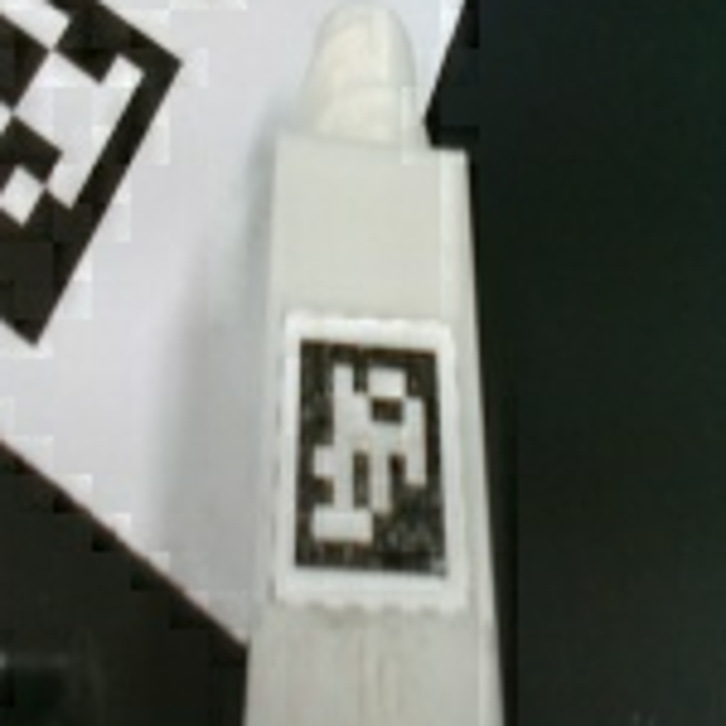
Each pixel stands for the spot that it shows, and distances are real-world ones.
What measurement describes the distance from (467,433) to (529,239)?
2.42 inches

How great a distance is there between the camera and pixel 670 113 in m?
0.18

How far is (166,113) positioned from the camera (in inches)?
6.32

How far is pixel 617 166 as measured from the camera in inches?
6.68

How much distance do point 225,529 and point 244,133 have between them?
53mm

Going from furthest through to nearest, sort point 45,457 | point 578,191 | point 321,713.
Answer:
point 578,191
point 45,457
point 321,713

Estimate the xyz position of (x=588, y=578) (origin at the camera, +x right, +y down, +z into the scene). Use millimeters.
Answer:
(39, 21, 135)

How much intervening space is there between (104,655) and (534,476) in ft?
0.25

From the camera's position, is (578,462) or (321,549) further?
(578,462)

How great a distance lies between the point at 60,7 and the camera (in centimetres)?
16.8

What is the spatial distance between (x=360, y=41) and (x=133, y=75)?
0.06 metres

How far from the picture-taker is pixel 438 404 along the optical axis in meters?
0.11

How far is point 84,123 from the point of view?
157 millimetres

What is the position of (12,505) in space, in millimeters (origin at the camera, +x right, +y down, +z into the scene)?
(-58, 13, 128)

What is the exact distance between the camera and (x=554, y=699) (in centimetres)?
12.7

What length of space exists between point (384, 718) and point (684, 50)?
13.8 centimetres

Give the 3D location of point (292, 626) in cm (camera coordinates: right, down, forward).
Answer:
(-0.9, 1.8, 9.4)

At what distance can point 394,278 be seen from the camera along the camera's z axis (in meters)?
0.11

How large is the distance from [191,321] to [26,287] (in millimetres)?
30

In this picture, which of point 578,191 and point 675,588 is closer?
point 675,588

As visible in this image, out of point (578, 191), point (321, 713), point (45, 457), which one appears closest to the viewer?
point (321, 713)

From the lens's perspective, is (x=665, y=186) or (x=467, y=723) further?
(x=665, y=186)

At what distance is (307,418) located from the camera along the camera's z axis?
0.10m
